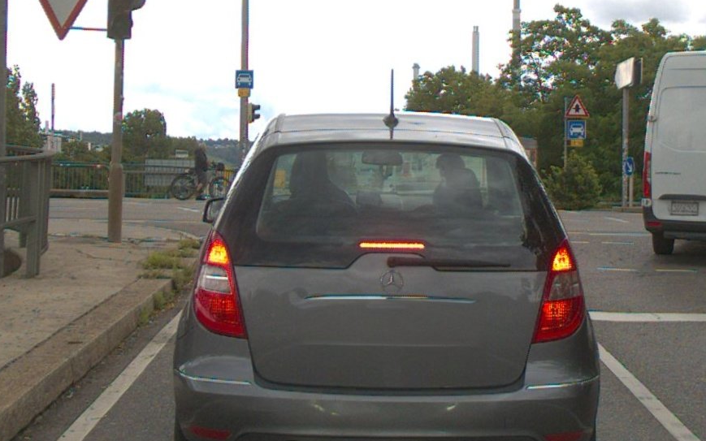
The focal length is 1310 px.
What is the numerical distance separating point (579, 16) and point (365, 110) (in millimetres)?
70639

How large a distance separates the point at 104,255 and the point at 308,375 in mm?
9128

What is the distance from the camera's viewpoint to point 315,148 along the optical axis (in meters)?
5.25

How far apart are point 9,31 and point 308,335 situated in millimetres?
7475

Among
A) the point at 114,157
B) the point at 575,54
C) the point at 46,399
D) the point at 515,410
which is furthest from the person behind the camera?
the point at 575,54

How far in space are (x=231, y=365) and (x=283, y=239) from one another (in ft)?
1.73

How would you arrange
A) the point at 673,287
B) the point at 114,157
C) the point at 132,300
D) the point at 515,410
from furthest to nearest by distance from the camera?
the point at 114,157, the point at 673,287, the point at 132,300, the point at 515,410

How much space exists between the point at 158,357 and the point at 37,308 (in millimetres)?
1425

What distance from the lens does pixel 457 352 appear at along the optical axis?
510cm

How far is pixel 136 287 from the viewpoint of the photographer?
36.6 feet

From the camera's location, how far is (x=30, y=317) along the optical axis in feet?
30.3

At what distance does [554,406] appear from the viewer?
5020mm

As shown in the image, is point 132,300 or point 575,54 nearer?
point 132,300

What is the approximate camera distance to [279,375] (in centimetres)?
512

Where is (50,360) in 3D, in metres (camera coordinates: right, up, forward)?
(-1.70, -0.74, 7.53)

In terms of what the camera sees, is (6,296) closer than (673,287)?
Yes

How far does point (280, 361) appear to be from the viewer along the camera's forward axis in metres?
5.12

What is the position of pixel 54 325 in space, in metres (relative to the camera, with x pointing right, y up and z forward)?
(-1.98, -0.66, 8.88)

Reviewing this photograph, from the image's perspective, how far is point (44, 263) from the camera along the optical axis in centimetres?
1194

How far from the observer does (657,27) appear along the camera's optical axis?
60373mm

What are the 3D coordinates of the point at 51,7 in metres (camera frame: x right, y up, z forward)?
(-3.43, 2.32, 14.99)

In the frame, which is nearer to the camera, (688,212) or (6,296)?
(6,296)

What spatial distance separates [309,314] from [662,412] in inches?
116
